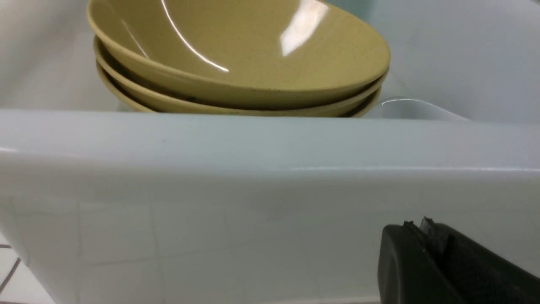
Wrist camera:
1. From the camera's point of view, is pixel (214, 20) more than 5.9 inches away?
Yes
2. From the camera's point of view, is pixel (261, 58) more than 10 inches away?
Yes
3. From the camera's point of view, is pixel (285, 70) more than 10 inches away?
Yes
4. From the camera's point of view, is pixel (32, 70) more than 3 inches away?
Yes
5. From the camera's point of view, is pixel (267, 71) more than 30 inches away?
No
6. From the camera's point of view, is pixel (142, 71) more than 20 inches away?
No
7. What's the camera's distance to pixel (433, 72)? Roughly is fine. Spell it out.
Seventeen inches
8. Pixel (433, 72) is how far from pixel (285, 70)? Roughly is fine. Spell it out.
Eight inches
